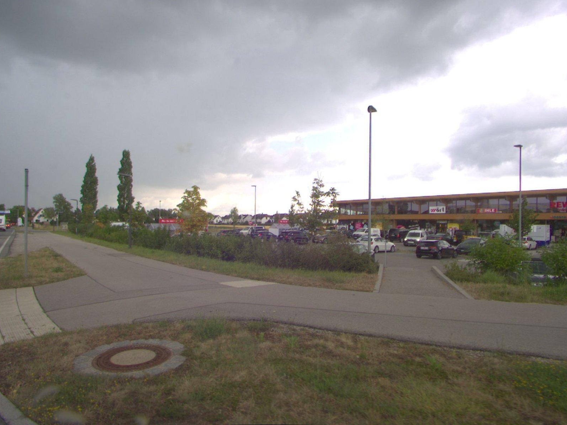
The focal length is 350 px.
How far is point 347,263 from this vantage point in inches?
442

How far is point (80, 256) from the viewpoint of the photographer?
1418 centimetres

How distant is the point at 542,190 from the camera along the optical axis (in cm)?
5864

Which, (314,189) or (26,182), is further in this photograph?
(314,189)

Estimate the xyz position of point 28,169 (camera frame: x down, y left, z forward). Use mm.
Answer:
(-1033, 6364, 8436)

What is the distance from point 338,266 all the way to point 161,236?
61.4 feet

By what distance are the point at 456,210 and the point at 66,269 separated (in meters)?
73.0

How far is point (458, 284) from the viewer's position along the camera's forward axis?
8749 mm

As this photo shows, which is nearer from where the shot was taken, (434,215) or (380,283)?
(380,283)

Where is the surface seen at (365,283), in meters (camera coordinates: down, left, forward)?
(1.70, -2.03, 8.68)

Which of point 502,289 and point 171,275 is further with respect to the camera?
point 171,275

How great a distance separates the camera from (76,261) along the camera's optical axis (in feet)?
39.8

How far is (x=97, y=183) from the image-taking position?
72.9 meters

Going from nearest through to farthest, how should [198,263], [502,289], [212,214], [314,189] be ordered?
[502,289] < [198,263] < [314,189] < [212,214]

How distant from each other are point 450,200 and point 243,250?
65235mm

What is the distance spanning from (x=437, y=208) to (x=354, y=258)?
199 ft

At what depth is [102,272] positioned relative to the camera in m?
9.37

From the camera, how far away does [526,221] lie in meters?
27.1

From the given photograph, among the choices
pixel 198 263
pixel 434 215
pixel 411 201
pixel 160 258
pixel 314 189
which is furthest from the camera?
pixel 411 201

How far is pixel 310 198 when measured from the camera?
49.7 feet

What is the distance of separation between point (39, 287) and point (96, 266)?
11.5ft

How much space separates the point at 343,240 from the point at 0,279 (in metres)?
9.41

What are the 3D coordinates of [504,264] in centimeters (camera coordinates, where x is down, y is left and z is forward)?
(164, -723, 1172)
